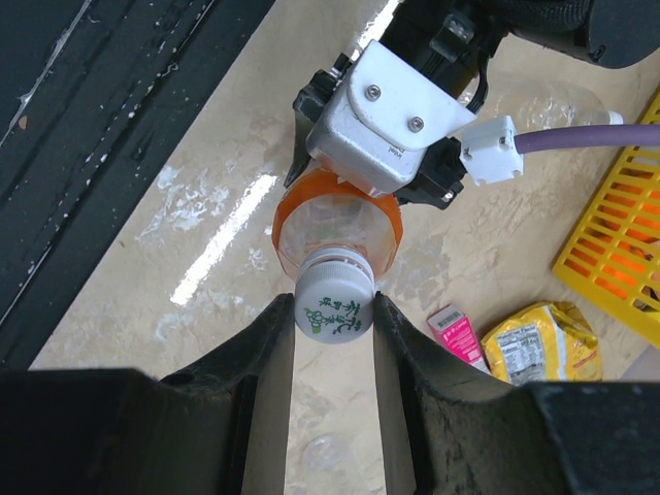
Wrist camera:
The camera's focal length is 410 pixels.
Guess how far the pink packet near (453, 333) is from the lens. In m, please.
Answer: 0.45 m
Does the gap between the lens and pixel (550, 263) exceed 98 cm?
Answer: no
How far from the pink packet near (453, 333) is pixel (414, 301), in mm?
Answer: 55 mm
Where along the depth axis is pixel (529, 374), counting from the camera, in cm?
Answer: 52 cm
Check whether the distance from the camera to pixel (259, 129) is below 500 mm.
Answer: yes
